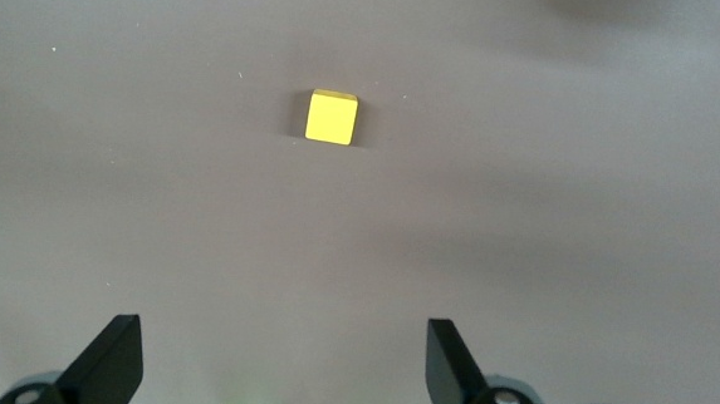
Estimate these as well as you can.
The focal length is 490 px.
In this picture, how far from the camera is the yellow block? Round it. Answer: 52 centimetres
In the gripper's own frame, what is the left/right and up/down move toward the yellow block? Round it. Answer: right by 3 centimetres and up by 7 centimetres
